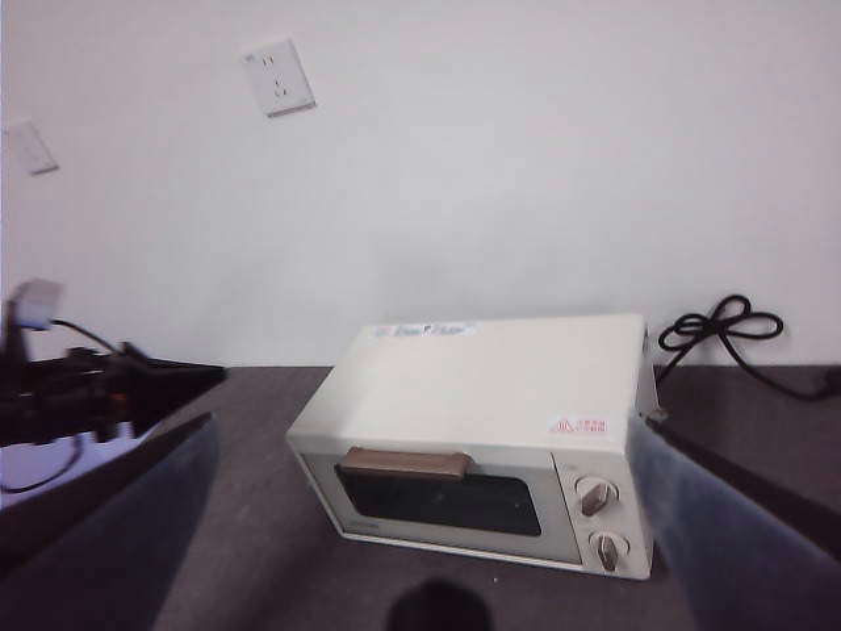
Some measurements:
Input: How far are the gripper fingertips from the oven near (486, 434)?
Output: approx 17.0 in
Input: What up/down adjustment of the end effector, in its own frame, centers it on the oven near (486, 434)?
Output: 9.2 in down
